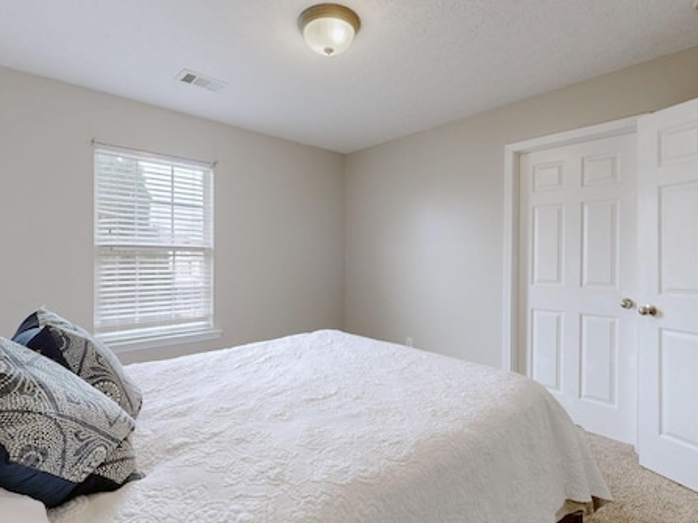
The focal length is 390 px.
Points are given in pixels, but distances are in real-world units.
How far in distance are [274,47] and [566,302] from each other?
262 centimetres

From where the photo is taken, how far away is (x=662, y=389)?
2225 millimetres

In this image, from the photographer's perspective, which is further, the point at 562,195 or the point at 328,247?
the point at 328,247

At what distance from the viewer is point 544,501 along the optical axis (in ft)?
4.34

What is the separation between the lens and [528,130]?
297 cm

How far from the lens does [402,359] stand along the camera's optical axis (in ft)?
6.39

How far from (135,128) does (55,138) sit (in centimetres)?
53

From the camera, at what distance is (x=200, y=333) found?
3312 mm

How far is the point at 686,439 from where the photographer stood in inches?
83.0

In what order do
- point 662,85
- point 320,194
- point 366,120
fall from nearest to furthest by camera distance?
1. point 662,85
2. point 366,120
3. point 320,194

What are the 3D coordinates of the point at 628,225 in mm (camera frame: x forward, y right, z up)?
(2577, 1836, 238)

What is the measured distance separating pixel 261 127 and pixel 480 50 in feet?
6.65

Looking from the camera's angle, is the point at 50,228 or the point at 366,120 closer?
the point at 50,228

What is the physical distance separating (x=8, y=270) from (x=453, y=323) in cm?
334

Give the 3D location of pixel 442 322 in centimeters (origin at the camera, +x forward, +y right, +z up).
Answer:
(355, 85, -55)

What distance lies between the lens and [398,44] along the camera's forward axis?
2203mm

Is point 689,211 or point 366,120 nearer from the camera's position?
point 689,211

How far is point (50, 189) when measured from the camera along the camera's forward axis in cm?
262

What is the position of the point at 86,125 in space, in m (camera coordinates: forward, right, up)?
(2.74, -1.90, 0.99)

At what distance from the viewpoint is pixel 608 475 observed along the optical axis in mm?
2189

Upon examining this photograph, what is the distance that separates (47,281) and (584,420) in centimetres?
388

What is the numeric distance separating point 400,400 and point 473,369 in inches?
20.0

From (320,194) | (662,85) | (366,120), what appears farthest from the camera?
(320,194)
